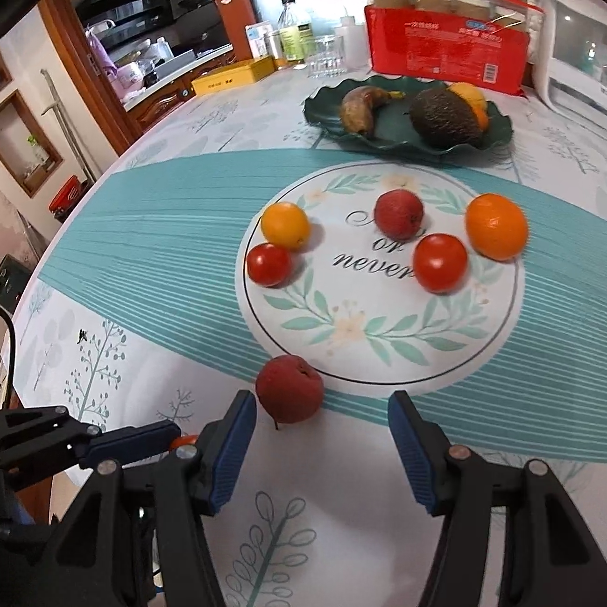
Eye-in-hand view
How wide is the lychee from the gripper's point of view? 0.030 metres or so.
Can you see whether the lychee or the green plate is farther from the camera? The green plate sits farther back.
